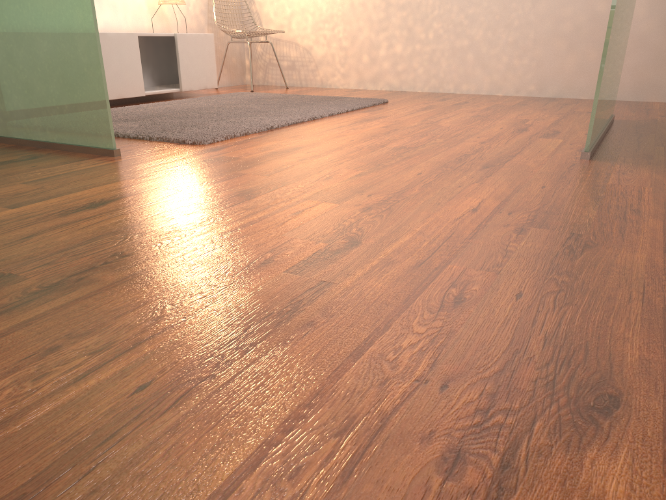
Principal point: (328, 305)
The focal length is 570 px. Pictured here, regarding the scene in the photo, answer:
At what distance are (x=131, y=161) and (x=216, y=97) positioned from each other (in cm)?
223

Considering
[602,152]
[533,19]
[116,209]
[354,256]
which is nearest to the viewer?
[354,256]

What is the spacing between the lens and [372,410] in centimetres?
70

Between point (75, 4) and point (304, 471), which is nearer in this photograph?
point (304, 471)

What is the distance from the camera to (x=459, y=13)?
4.50 m

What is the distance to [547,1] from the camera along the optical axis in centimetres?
419

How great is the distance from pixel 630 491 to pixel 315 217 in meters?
1.03

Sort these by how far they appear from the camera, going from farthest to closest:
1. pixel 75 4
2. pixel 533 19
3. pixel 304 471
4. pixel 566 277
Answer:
1. pixel 533 19
2. pixel 75 4
3. pixel 566 277
4. pixel 304 471

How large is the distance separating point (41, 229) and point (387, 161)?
1224 mm

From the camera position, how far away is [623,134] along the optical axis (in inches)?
107

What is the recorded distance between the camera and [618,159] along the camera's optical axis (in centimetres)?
217

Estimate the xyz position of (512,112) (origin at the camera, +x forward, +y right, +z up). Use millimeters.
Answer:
(3503, 1120, 1176)

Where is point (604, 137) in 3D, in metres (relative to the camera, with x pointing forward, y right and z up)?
(2.64, 1.27, 0.77)

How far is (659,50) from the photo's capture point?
3.99 meters

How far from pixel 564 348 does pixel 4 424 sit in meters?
0.75

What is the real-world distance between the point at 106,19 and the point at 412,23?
2.36 metres

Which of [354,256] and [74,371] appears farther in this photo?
[354,256]

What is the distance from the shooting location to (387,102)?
13.3ft

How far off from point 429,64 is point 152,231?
4.05m

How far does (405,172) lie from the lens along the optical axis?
6.41 ft

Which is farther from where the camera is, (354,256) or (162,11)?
(162,11)

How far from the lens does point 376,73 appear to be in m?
4.98

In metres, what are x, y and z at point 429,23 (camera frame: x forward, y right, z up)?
(4.63, 0.81, 2.27)
